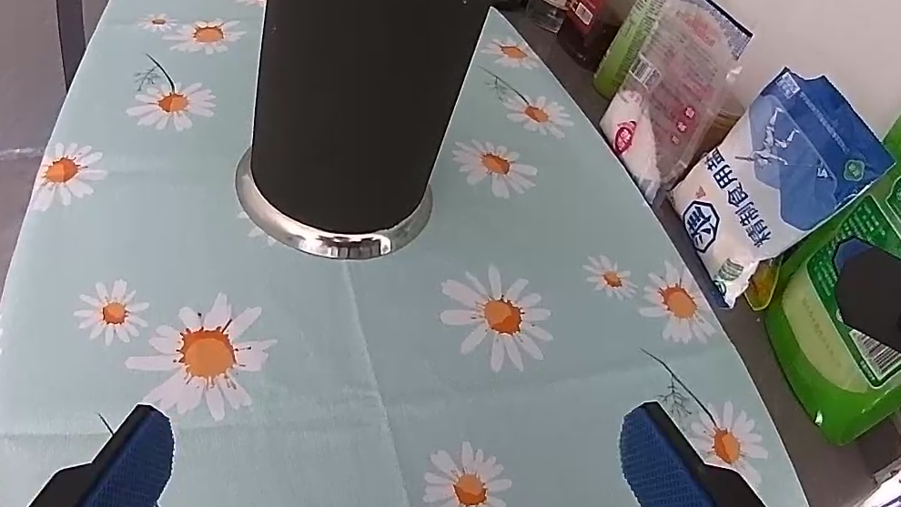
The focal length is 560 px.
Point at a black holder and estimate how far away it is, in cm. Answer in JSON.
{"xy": [371, 83], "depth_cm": 23.6}
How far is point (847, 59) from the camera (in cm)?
30.9
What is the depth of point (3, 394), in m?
0.204
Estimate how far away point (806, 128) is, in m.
0.311
